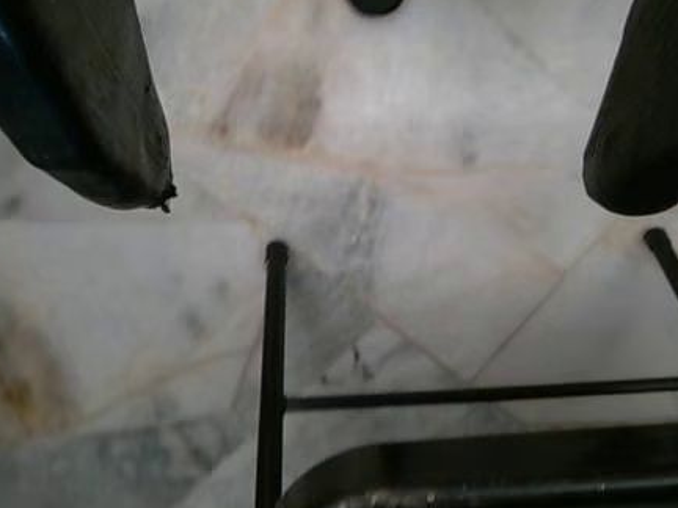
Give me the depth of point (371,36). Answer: I'd estimate 62.4cm.
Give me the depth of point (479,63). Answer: I'd estimate 63.2cm.
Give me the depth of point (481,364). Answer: I'd estimate 71.2cm.
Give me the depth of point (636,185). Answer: I'd estimate 9.2cm.
